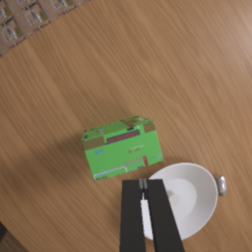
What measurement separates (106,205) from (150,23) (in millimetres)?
336

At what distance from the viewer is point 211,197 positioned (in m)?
0.38

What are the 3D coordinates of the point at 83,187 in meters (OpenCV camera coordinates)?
(-0.075, 0.109, 0.356)

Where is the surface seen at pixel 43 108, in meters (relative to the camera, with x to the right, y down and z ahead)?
(-0.137, -0.027, 0.330)

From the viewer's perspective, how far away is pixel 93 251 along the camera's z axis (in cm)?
37.3

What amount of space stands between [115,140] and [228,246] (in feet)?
1.42

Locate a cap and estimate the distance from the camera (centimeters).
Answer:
(173, 197), 35.7 centimeters

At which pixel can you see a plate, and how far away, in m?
[192,197], 0.388 m

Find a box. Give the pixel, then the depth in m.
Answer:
(121, 147), 0.258 m

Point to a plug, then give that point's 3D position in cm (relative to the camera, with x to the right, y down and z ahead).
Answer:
(221,185), at (18.6, 11.9, 37.7)

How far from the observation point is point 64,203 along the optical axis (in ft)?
1.16

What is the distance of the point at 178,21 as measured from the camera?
13.73 inches

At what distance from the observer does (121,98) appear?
349 millimetres

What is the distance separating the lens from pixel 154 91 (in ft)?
1.17

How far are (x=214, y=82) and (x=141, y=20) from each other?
179 millimetres

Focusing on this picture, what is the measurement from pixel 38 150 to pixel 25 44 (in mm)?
182

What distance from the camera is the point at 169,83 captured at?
0.36 meters

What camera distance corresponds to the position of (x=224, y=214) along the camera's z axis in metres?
0.41
